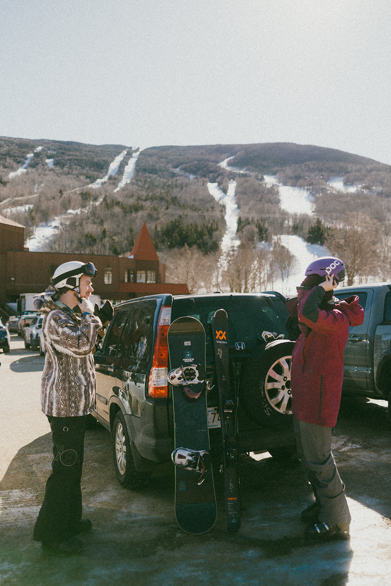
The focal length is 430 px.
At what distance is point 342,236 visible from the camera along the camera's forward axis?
61.2 m

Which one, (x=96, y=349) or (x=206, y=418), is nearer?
(x=206, y=418)

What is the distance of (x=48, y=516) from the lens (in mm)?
3215

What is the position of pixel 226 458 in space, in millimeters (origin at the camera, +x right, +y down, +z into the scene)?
(264, 1421, 3678)

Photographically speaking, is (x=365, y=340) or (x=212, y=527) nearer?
(x=212, y=527)

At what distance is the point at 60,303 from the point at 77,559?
1911 mm

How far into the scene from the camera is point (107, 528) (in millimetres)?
3609

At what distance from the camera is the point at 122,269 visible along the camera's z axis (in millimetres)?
61281

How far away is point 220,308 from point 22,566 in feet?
8.82

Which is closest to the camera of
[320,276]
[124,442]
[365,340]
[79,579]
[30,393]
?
[79,579]

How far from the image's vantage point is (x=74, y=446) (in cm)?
332

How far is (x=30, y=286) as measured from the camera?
54781 millimetres

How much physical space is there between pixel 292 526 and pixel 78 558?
5.55 ft

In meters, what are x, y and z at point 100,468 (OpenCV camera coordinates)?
(-1.14, 2.10, 5.15)

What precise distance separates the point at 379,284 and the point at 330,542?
448 centimetres

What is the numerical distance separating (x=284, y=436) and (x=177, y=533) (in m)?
1.29

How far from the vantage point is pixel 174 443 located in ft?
11.9

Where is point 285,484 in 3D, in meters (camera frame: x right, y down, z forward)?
(0.93, 1.98, 4.45)

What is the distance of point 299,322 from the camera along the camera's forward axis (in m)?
3.55

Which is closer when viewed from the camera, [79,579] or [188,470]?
[79,579]

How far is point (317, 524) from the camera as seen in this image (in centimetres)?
331

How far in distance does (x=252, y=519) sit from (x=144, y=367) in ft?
5.20

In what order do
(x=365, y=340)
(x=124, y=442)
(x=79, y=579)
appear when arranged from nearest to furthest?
(x=79, y=579) < (x=124, y=442) < (x=365, y=340)
